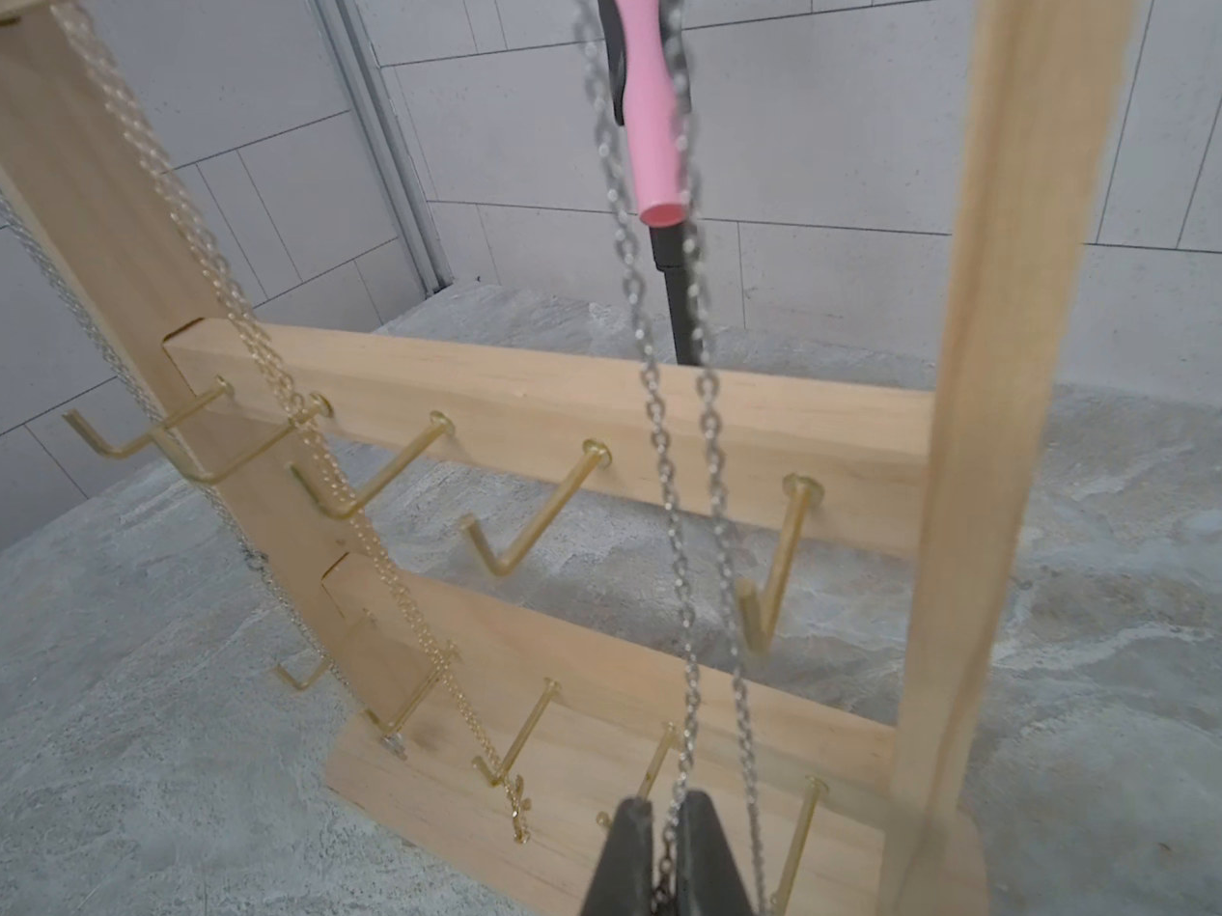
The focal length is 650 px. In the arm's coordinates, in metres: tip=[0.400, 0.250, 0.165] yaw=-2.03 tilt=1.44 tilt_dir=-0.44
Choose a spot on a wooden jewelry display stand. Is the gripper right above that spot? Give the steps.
Wooden jewelry display stand: pixel (950, 451)
Spot straight below the gripper: below the image
Gap right in the image ≈ 0.043 m
Gap up in the image ≈ 0.016 m
Image right, in the arm's axes = (cos(yaw), sin(yaw)) = (cos(-2.03), sin(-2.03)) = (-0.443, -0.896)
Image up, in the arm's axes = (-sin(yaw), cos(yaw)) = (0.896, -0.443)
Move = gap right × image right + gap up × image up = 0.043 × (-0.443, -0.896) + 0.016 × (0.896, -0.443) = (-0.005, -0.046) m
Target = tip + move = (0.400, 0.250) + (-0.005, -0.046) = (0.395, 0.204) m
Distance to move = √((-0.005)² + (-0.046)²) = 0.046 m
Lined up (within 0.02 m)? 0.046 ≥ 0.02, so no
